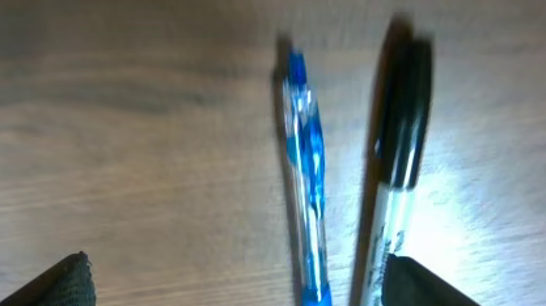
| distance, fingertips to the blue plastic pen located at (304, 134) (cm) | 6.4 |
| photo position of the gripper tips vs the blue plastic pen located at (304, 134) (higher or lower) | lower |
